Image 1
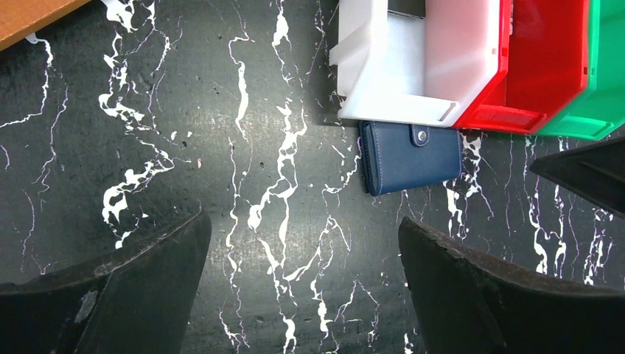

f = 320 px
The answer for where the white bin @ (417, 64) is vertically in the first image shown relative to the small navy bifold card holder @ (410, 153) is up.
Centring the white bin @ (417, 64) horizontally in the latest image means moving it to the left.
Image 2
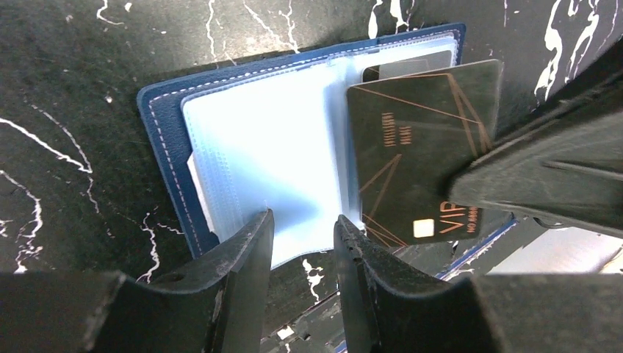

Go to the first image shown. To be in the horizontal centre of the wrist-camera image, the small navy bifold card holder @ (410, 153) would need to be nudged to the left.
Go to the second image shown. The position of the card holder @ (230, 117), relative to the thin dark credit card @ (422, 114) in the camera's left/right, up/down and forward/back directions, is 0.071 metres left, 0.001 metres down and 0.000 metres back.
